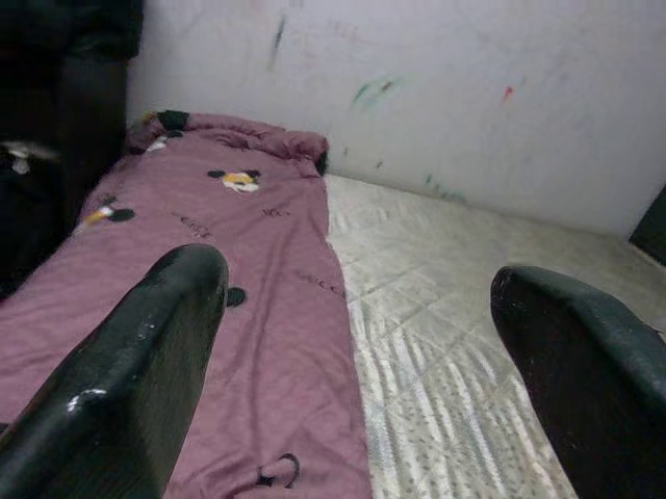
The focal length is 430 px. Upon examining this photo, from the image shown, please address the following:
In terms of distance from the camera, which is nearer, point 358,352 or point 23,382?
point 23,382

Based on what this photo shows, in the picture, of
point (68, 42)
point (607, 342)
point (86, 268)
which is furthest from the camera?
point (68, 42)

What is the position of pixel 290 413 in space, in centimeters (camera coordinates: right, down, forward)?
(-5.3, 19.7, 49.9)

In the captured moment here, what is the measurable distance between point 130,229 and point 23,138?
406 millimetres

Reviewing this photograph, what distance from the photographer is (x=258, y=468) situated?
0.416 metres

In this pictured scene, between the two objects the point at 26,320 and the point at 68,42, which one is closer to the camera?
the point at 26,320

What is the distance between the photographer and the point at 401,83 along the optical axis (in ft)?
4.248

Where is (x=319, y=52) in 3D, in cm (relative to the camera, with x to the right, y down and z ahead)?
(-4.4, -57.1, 123.0)

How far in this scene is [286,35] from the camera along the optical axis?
1.200 m

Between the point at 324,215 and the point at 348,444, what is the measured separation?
0.632 metres

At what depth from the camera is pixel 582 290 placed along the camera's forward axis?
3.02 inches

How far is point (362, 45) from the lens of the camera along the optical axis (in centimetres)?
123.2

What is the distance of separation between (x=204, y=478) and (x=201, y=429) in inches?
2.36

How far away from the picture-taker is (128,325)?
6.5cm

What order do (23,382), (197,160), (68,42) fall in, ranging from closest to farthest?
(23,382) < (68,42) < (197,160)

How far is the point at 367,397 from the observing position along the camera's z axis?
60.0 cm

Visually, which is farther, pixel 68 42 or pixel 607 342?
pixel 68 42

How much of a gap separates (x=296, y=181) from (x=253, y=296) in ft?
1.776

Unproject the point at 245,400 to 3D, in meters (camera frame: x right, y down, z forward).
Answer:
(-0.107, 0.182, 0.500)

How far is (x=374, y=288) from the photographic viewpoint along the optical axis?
851 mm

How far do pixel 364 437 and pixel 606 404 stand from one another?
485 millimetres

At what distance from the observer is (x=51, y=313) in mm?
554

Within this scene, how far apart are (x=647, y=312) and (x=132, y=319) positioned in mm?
1372
